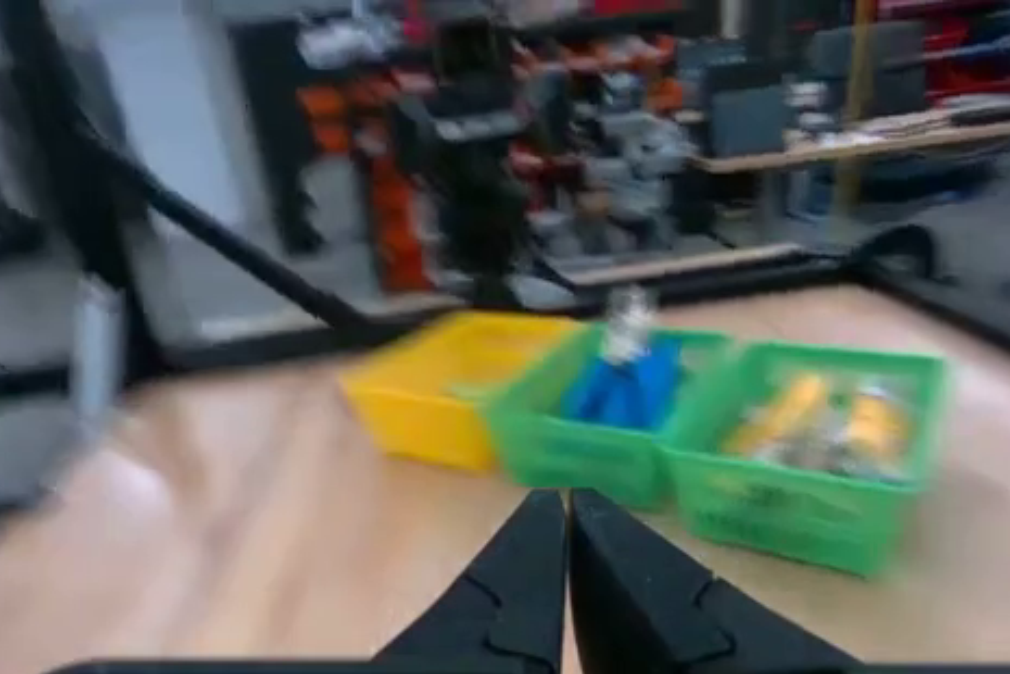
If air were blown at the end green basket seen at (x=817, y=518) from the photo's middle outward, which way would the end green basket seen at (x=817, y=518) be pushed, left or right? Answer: Right.
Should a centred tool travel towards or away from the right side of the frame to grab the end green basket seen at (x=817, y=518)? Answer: Towards.
